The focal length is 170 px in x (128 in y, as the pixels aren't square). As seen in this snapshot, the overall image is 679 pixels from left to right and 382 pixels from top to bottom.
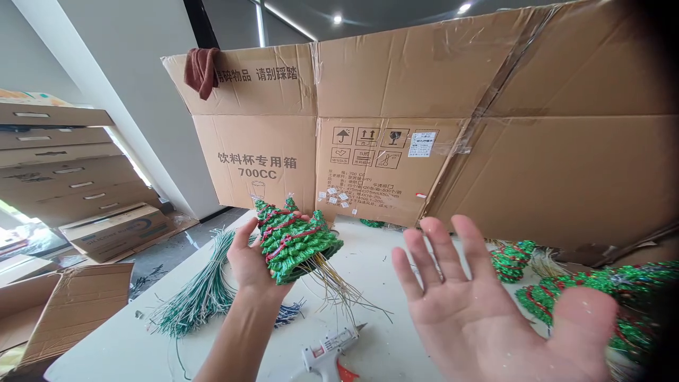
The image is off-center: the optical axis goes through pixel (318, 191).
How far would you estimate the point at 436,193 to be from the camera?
51.3 cm

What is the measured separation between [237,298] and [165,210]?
86.80 inches

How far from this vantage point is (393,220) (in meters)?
0.607

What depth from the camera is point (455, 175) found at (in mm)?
471

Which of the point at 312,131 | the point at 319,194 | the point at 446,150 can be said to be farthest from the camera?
the point at 319,194

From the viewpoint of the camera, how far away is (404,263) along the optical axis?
0.514 ft

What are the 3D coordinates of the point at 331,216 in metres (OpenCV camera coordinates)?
(0.054, 0.135, 0.686)

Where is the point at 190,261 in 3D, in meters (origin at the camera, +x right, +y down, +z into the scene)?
(-0.388, 0.281, 0.510)

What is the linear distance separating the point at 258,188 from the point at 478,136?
0.716 meters

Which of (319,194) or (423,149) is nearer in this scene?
(423,149)

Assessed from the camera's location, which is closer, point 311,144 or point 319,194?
point 311,144

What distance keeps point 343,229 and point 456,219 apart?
51.7 cm

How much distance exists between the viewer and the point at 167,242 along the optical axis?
155.2cm

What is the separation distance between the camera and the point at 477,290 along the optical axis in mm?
148

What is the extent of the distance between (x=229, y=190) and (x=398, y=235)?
75.4 cm

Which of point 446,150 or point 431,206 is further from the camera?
point 431,206

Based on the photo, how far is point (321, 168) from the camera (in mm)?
587

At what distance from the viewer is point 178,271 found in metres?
0.478

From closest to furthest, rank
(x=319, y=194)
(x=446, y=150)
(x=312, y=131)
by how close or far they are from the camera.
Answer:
(x=446, y=150)
(x=312, y=131)
(x=319, y=194)

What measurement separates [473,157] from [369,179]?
27.0 cm

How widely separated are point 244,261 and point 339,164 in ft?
1.469

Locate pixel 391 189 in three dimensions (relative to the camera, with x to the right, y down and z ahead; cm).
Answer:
(23.6, -0.7, 54.0)

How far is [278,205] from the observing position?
0.725 meters
